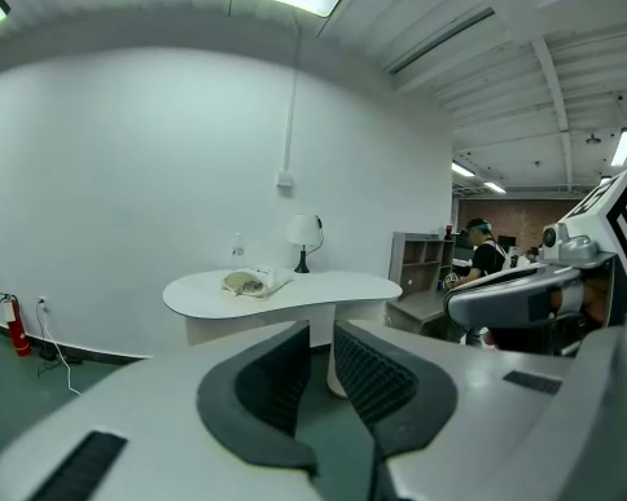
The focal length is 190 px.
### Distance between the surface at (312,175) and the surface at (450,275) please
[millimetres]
roughly 1829 millimetres

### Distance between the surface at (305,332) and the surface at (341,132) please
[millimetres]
roughly 1508 millimetres

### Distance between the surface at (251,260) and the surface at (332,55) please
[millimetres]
roughly 1722 millimetres

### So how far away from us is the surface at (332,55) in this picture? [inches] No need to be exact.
I'd estimate 44 inches.

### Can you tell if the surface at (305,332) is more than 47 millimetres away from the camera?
Yes.

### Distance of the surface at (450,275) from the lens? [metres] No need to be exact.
Estimated at 1.90 metres.

